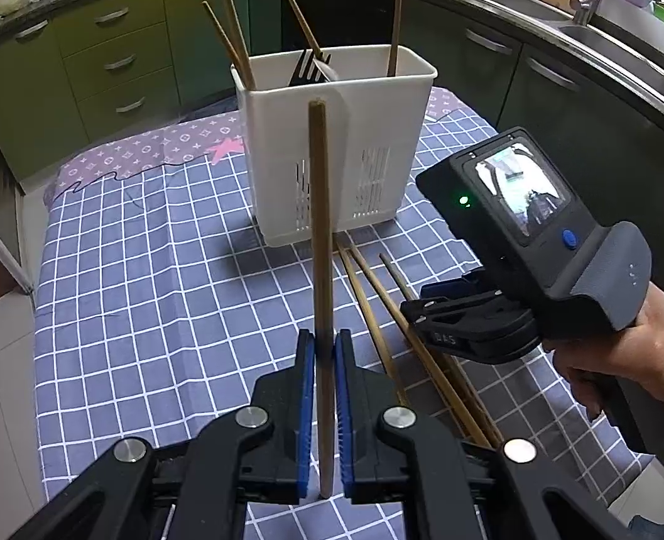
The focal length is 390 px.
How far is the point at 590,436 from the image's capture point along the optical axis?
246mm

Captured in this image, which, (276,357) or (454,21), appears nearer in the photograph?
(276,357)

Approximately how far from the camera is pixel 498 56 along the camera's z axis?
0.755 meters

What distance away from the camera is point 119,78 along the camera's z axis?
131.3 centimetres

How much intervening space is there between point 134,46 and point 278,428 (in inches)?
67.32

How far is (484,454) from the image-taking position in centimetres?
7.4

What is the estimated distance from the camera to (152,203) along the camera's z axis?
1.224ft

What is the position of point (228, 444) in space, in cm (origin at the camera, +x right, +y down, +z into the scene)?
(-2.1, 3.6, 7.2)

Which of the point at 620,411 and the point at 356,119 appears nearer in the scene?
the point at 620,411

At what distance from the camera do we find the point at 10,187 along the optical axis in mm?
1234

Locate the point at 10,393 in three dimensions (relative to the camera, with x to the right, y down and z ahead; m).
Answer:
(-1.004, 0.409, 0.859)

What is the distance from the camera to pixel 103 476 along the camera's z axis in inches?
2.26

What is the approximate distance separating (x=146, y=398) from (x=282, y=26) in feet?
5.081

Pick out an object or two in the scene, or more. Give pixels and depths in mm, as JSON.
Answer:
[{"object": "white utensil holder", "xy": [362, 137], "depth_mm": 274}, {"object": "sink", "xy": [624, 56], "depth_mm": 739}, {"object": "black fork", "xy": [306, 68], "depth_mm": 268}]

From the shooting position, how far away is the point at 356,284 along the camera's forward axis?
1.064 feet

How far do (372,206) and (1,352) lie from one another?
133.5 cm

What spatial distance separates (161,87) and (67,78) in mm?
458
